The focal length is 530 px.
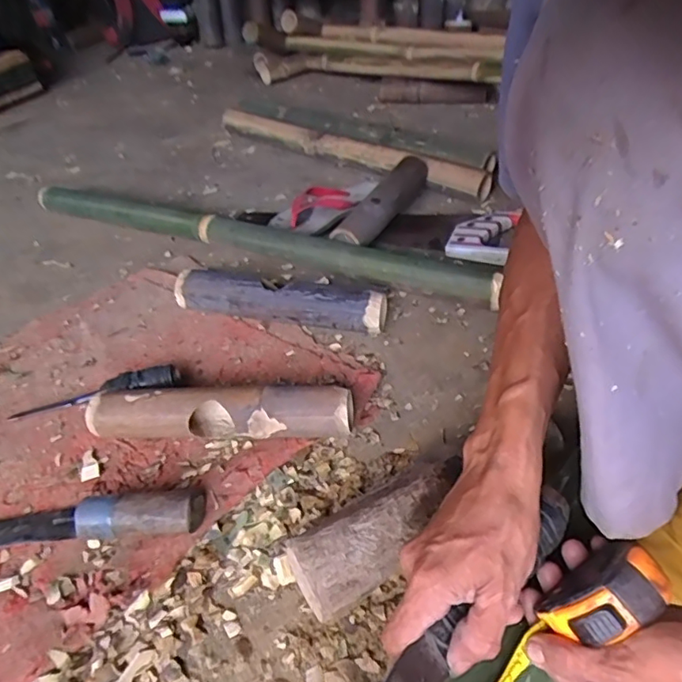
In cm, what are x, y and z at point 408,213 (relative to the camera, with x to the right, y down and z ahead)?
(11.0, -20.7, 86.8)

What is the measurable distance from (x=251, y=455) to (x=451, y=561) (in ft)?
0.953

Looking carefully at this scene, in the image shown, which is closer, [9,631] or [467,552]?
[467,552]

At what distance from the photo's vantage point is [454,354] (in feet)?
2.104

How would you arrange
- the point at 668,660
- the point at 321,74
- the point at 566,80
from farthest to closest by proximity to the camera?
1. the point at 321,74
2. the point at 668,660
3. the point at 566,80

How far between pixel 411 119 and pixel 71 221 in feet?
2.232

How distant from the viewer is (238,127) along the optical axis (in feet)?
3.701

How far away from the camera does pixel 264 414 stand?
1.740ft

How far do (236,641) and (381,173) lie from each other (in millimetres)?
768

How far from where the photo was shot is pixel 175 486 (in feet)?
1.723

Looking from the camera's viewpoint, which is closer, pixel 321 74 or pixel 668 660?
pixel 668 660

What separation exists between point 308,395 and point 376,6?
1.087m

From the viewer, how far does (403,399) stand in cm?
59.8

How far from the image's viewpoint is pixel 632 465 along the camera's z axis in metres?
0.283

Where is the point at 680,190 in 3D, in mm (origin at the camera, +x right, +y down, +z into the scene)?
(100, -44, 158)

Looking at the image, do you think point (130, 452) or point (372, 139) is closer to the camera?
point (130, 452)

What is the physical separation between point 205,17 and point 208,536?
130.4 cm

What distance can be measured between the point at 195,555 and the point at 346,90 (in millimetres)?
1063

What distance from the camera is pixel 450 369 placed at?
0.625 m

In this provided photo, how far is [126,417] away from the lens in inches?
21.66

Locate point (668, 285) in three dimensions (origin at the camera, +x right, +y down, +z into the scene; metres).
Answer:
(0.114, -0.019, 0.187)

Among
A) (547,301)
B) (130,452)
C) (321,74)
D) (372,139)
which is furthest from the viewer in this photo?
(321,74)

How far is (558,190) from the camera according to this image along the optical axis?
181mm
